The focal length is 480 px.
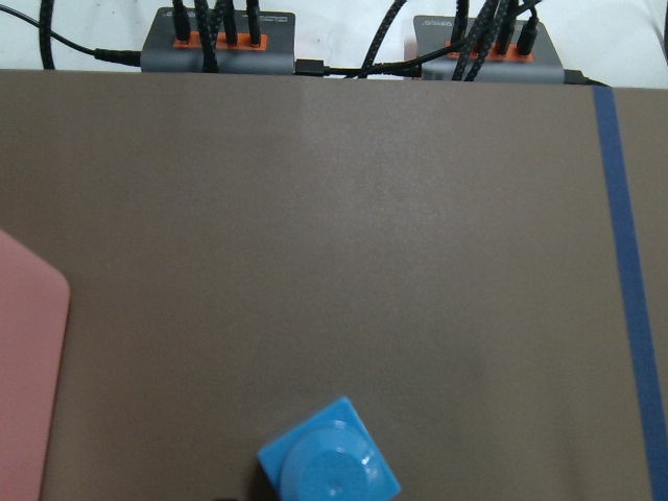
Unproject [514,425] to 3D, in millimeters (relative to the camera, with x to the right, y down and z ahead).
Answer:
(68, 67, 184)

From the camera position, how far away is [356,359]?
7.35 inches

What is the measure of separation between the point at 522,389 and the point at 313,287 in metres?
0.091

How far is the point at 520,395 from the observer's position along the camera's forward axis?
187 millimetres

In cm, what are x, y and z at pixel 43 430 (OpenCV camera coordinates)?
(-9.9, 6.2, 16.3)

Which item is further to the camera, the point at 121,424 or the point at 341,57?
the point at 341,57

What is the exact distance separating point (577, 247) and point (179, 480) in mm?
182

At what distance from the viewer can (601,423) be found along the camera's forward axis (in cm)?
18.6

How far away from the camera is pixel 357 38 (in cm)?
35.0

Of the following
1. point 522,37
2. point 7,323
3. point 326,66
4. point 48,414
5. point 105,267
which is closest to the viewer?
point 7,323

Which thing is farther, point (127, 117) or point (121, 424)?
point (127, 117)

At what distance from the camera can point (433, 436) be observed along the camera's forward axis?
18.1 centimetres

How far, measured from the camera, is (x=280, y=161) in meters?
0.207

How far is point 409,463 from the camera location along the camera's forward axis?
17.7 cm

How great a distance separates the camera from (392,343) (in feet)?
0.621

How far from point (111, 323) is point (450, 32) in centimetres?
28.0

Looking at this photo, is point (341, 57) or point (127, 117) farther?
point (341, 57)

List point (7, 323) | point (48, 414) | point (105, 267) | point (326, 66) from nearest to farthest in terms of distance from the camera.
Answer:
point (7, 323)
point (48, 414)
point (105, 267)
point (326, 66)

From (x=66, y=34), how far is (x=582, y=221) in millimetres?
348

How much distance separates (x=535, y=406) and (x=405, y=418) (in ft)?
0.168

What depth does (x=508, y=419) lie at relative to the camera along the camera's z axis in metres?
0.184

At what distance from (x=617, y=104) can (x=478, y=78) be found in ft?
0.335

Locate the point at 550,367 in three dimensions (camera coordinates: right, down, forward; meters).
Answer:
(0.085, 0.047, 0.191)
